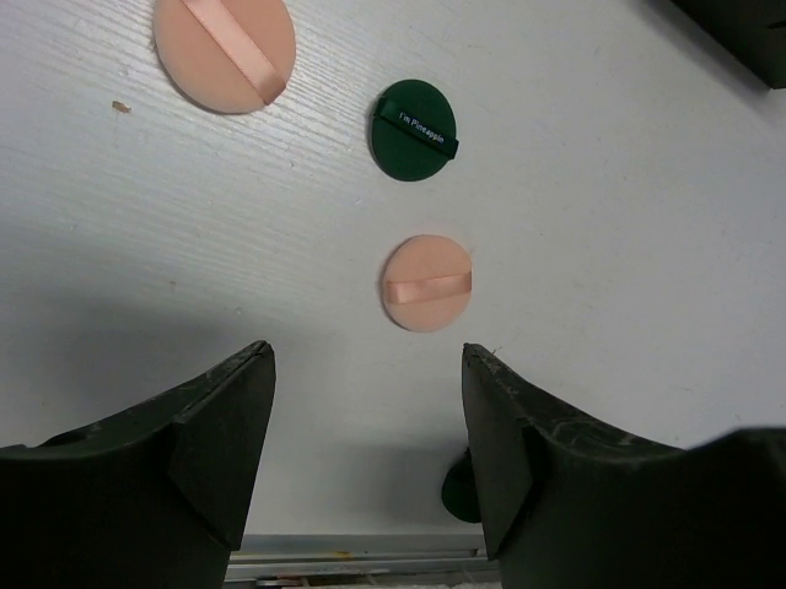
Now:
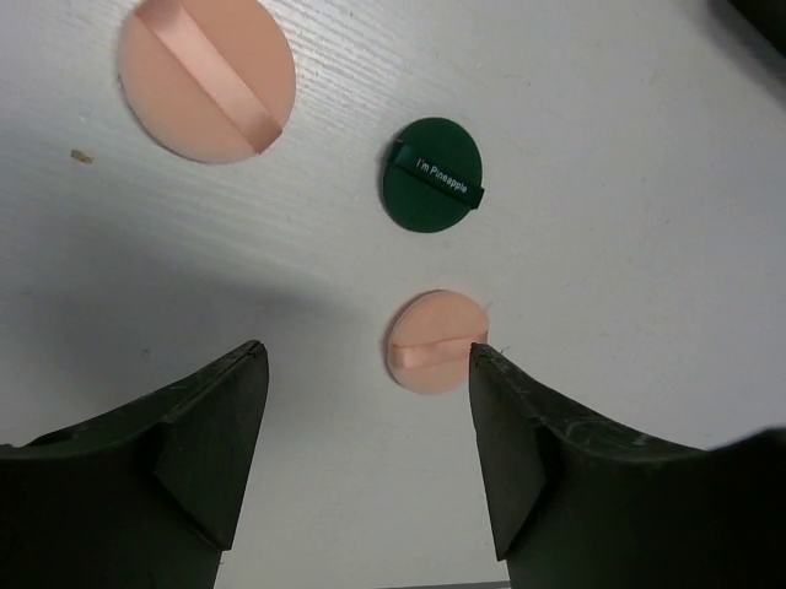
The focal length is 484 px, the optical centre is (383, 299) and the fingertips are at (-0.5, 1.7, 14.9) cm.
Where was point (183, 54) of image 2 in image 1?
[206, 20]
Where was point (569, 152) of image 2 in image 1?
[530, 112]
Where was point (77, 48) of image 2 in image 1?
[120, 17]
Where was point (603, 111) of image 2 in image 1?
[556, 77]
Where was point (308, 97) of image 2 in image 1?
[306, 61]
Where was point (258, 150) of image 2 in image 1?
[266, 101]
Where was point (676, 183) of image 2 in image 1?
[628, 143]
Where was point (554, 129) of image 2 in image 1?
[515, 92]
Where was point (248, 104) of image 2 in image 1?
[258, 62]
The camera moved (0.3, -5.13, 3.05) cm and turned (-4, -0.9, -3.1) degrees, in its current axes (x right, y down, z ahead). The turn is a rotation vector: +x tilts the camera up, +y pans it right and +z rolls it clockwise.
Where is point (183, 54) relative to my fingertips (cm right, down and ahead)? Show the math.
Same point in image 1: (206, 20)
Lens distortion: small
Corrected for the turn = (206, 20) rotated by (4, 0.9, 3.1) degrees = (224, -35)
Shift in y = -35 - 54 = -89 px
Pixels from centre = -35 - 299 = -334 px
Depth = (focal length * move down - pixels from centre * move ahead) / shift = (484 * (-5.13) - (-334) * 3.05) / (-89) = (-2482.92 - (-1018.7)) / (-89) = -1464.22 / (-89) = 16.5 cm
Right of the camera: about -6.9 cm
Down from the camera: about -8.5 cm
From the fingertips = (right, down, depth) - fingertips = (-6.9, -8.5, 16.5) - (-0.5, 1.7, 14.9) = (-6.4, -10.2, 1.6) cm
Would the fingertips close on that exact spot? no
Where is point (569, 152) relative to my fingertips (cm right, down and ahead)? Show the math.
Same point in image 1: (530, 112)
Lens distortion: small
Corrected for the turn = (530, 112) rotated by (4, 0.9, 3.1) degrees = (554, 80)
Shift in y = 80 - 152 = -72 px
Pixels from centre = 80 - 299 = -219 px
Depth = (focal length * move down - pixels from centre * move ahead) / shift = (484 * (-5.13) - (-219) * 3.05) / (-72) = (-2482.92 - (-667.95)) / (-72) = -1814.97 / (-72) = 25.2 cm
Right of the camera = (x - centre x) * depth / focal length = (569 - 383) * 25.2 / 484 = 9.7 cm
Down from the camera = (y - centre y) * depth / focal length = (152 - 299) * 25.2 / 484 = -7.7 cm
From the fingertips = (right, down, depth) - fingertips = (9.7, -7.7, 25.2) - (-0.5, 1.7, 14.9) = (10.2, -9.4, 10.3) cm
Would the fingertips close on that exact spot? no
